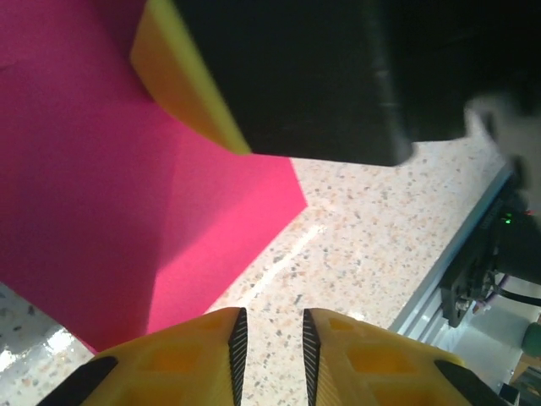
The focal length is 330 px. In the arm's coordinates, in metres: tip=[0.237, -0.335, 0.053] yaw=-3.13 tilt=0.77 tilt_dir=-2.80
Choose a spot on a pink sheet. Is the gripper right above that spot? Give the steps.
Pink sheet: pixel (132, 220)
Spot straight below the gripper: (205, 277)
Error right in the picture ≈ -0.025 m
Error up in the picture ≈ 0.026 m
Picture right, in the arm's axes = (cos(yaw), sin(yaw)) = (cos(-3.13), sin(-3.13)) = (-1.000, -0.012)
Picture up, in the arm's axes = (-sin(yaw), cos(yaw)) = (0.012, -1.000)
Move = error right × picture right + error up × picture up = -0.025 × (-1.000, -0.012) + 0.026 × (0.012, -1.000) = (0.025, -0.026) m
Goal = tip + move = (0.237, -0.335) + (0.025, -0.026) = (0.262, -0.361) m
Length of the move = √(0.025² + (-0.026)²) = 0.036 m
Lined up (within 0.02 m)? 0.036 ≥ 0.02, so no
